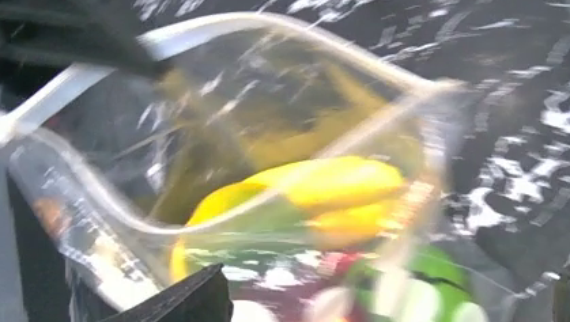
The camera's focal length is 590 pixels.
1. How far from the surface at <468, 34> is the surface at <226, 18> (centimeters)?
23.4 cm
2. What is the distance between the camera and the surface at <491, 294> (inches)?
12.9 in
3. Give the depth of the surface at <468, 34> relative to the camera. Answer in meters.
0.439 m
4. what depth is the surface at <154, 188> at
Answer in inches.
12.8 in
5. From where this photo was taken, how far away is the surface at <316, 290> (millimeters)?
253 mm
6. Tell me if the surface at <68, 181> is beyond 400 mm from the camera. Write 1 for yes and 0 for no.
0
